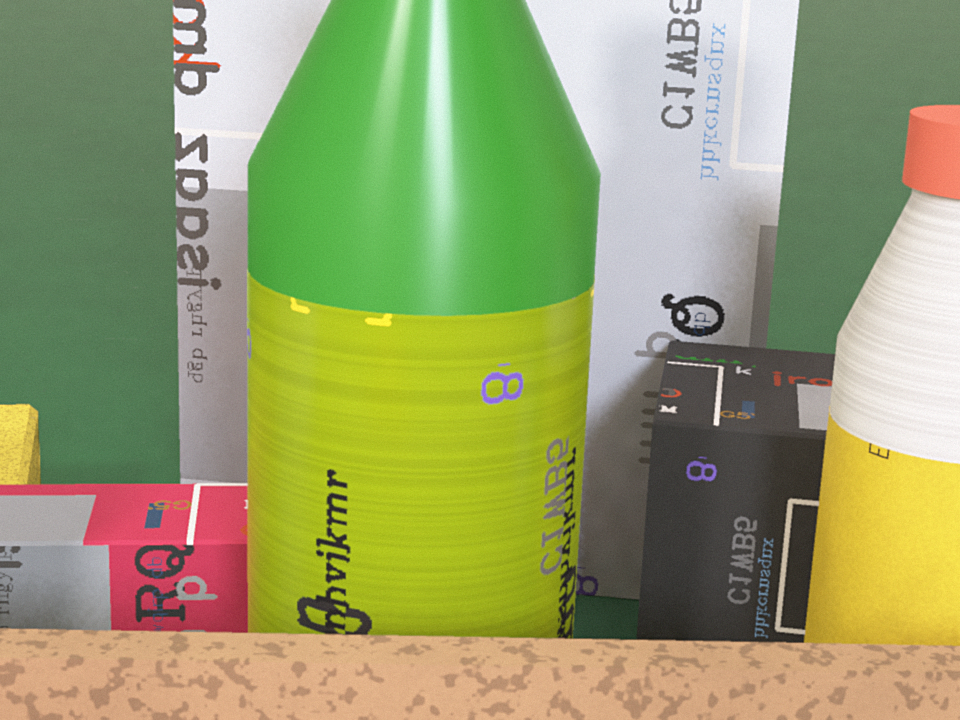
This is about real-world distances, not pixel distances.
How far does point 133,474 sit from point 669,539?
21.3 cm

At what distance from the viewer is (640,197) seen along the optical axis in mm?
411

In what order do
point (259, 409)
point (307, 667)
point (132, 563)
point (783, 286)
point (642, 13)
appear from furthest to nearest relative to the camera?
point (783, 286) > point (642, 13) > point (132, 563) > point (259, 409) > point (307, 667)

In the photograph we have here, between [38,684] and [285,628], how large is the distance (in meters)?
0.068

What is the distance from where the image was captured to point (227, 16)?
0.412 meters

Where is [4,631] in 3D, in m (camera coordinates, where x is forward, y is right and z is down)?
(0.250, -0.072, 0.041)

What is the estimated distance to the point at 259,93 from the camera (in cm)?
41.7

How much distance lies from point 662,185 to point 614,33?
0.128 ft

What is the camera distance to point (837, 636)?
12.73 inches

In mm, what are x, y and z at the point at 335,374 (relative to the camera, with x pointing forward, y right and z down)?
(284, -25, 2)

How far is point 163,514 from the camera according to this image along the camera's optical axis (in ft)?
1.219

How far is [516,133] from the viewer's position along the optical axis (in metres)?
0.279

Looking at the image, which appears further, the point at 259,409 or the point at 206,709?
the point at 259,409

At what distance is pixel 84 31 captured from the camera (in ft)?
5.466

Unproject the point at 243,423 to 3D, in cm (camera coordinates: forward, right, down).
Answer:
(44.3, -6.3, 1.7)

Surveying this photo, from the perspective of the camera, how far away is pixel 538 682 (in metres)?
0.247

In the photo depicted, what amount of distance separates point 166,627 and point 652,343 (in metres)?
0.142

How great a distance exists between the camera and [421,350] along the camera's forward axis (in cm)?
27.9

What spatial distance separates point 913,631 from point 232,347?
201 millimetres

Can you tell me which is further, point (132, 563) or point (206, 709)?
point (132, 563)

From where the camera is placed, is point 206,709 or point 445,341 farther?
point 445,341

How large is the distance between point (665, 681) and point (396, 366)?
0.233 feet

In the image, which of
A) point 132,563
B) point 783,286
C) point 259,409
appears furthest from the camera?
point 783,286
